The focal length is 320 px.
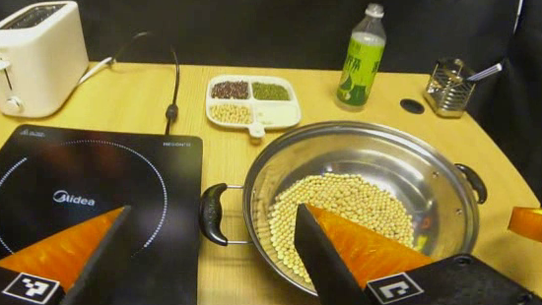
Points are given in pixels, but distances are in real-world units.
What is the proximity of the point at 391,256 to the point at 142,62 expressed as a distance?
0.641m

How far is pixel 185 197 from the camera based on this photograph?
0.300 metres

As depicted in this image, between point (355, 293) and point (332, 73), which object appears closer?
point (355, 293)

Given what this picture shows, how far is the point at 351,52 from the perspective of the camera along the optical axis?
17.97 inches

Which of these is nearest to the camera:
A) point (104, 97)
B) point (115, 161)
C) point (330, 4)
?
point (115, 161)

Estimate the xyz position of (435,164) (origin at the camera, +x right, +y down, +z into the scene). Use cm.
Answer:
(20.1, 2.8, 35.4)

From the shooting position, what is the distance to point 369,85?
484 mm

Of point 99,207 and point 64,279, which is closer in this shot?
point 64,279

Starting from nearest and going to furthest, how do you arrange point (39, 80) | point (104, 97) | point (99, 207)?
point (99, 207) < point (39, 80) < point (104, 97)

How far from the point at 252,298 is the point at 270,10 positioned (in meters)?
0.597

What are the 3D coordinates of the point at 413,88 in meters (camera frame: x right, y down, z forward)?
(0.308, -0.138, 0.615)

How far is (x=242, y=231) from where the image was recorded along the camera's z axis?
0.336m

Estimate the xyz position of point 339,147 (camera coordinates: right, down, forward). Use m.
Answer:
(0.084, -0.005, 0.382)

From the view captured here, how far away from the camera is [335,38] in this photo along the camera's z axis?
2.223 feet

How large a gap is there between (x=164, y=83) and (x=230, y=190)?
0.954ft

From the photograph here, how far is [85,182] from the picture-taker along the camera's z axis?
0.942ft

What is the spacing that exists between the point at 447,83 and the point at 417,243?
344 mm

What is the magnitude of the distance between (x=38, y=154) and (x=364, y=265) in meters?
0.360

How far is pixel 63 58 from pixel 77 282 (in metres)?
0.495

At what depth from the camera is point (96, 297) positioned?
88 millimetres

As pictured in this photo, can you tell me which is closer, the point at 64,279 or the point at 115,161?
the point at 64,279

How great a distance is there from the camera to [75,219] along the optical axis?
250 millimetres

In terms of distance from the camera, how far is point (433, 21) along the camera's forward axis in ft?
2.187
